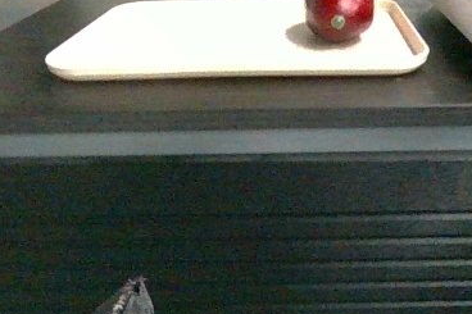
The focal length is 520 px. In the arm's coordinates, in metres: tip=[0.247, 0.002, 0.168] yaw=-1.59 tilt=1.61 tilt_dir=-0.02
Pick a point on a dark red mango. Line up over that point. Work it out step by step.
Dark red mango: at (337, 7)
Where the gripper would land: below the picture
Offset right in the picture ≈ 0.016 m
Offset up in the picture ≈ 0.363 m
Picture right, in the arm's axes = (cos(yaw), sin(yaw)) = (cos(-1.59), sin(-1.59)) = (-0.019, -1.000)
Picture up, in the arm's axes = (-sin(yaw), cos(yaw)) = (1.000, -0.019)
Move = offset right × picture right + offset up × picture up = 0.016 × (-0.019, -1.000) + 0.363 × (1.000, -0.019) = (0.363, -0.023) m
Target = tip + move = (0.247, 0.002) + (0.363, -0.023) = (0.610, -0.021) m
Length of the move = √(0.363² + (-0.023)²) = 0.364 m
Lined up before moving (within 0.02 m)? 0.364 ≥ 0.02, so no
